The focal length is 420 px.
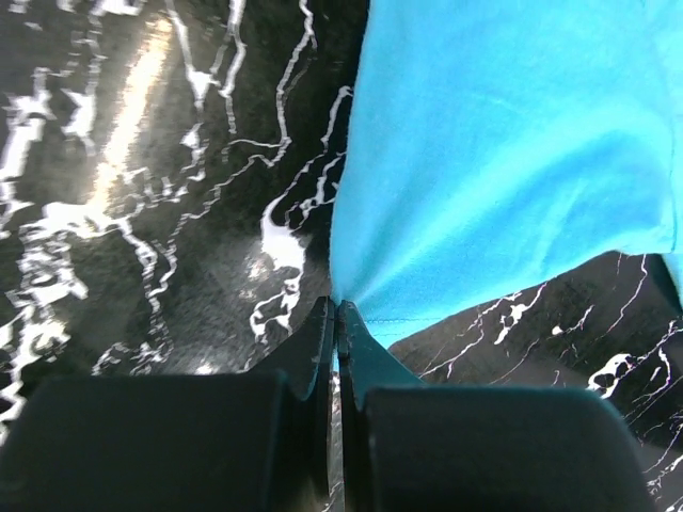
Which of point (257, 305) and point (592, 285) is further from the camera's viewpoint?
point (592, 285)

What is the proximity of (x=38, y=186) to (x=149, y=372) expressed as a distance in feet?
0.31

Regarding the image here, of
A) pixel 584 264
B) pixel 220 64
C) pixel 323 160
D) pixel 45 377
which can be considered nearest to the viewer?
pixel 220 64

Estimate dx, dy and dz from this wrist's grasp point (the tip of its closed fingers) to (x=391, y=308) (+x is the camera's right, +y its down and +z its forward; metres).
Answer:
(0.022, 0.002, 0.029)

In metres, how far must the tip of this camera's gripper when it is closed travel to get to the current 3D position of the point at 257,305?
0.05

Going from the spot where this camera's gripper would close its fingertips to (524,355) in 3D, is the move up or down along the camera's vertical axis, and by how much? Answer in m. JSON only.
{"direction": "down", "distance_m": 0.035}

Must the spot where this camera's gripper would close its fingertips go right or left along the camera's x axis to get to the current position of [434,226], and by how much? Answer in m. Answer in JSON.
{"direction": "right", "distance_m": 0.040}

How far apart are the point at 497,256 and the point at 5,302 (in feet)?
0.69

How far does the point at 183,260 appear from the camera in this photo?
6.83 inches

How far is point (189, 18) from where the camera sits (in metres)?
0.14

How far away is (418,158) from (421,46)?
4.0cm

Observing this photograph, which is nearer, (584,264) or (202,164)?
(202,164)

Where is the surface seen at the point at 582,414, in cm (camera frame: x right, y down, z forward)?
(1.9, 1.2, 3.2)

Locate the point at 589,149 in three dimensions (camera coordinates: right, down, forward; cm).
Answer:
(10.6, -4.7, 17.7)

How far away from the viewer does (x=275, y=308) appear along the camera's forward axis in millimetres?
192

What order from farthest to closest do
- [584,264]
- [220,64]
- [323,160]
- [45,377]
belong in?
[584,264]
[45,377]
[323,160]
[220,64]

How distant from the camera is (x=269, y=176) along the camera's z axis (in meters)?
0.16

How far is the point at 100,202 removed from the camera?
0.516ft

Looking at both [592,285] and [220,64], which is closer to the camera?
[220,64]

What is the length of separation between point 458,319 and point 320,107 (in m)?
0.12

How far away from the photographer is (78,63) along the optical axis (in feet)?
0.45

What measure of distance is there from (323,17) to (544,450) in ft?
0.49

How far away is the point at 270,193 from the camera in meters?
0.17

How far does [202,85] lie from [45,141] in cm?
5.9

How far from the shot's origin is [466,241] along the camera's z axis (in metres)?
0.18

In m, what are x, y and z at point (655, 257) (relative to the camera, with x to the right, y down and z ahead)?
(0.165, -0.001, 0.217)

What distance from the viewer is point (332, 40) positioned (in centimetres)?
14.6
